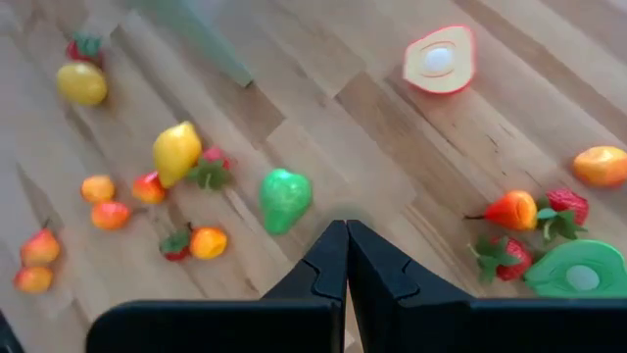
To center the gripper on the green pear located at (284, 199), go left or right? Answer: left
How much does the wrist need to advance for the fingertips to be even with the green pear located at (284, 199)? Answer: about 16.0 cm
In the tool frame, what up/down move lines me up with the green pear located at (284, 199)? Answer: 6.2 cm down
